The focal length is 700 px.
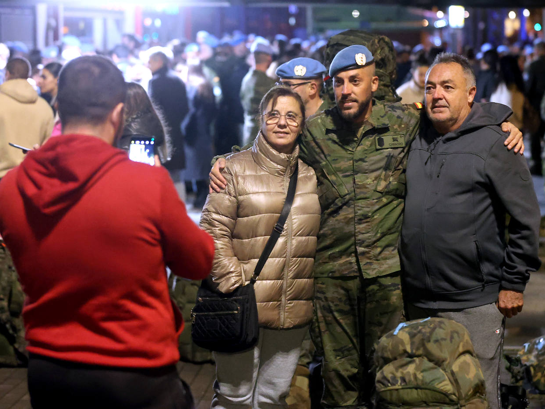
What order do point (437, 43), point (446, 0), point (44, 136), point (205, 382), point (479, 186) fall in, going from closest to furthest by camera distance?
point (479, 186) < point (205, 382) < point (44, 136) < point (446, 0) < point (437, 43)

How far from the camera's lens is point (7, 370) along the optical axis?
5424 mm

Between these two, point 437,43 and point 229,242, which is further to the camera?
point 437,43

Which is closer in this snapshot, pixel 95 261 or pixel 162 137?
pixel 95 261

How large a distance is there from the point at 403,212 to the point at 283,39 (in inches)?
496

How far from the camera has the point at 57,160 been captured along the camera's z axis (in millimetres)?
2227

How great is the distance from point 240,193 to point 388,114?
3.21 ft

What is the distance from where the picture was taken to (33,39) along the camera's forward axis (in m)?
17.0

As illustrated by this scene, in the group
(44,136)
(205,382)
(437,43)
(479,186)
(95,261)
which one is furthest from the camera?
(437,43)

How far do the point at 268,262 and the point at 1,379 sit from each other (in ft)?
8.98

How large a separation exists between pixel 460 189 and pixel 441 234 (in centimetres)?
25

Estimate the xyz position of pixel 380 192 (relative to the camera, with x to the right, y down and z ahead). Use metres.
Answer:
(0.59, -0.07, 3.82)

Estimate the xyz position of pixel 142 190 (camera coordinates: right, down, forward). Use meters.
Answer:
(-0.42, -0.05, 2.23)

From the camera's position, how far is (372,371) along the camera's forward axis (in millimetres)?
3896

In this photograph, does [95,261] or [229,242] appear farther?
[229,242]

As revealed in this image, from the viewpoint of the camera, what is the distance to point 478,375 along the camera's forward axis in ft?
9.56

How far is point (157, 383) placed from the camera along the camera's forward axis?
236 cm

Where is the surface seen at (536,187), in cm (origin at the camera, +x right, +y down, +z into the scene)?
(461, -29, 1216)

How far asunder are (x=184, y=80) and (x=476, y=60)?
275 inches

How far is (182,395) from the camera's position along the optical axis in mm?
2469

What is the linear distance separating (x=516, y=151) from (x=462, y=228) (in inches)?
18.8

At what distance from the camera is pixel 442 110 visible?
145 inches

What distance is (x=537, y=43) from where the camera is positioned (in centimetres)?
1421
